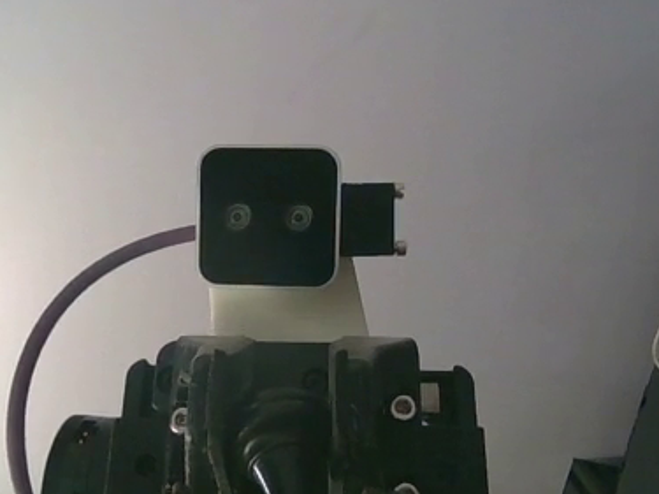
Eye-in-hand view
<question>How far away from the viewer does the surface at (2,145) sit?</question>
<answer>Estimated at 0.597 m.</answer>
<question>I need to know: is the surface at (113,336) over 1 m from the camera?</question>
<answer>No</answer>
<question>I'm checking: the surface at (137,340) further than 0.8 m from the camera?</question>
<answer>No</answer>
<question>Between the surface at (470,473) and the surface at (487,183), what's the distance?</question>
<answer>Roughly 0.445 m.</answer>
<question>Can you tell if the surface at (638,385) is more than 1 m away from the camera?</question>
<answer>No</answer>
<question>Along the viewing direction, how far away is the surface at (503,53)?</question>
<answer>Close to 0.584 m.</answer>
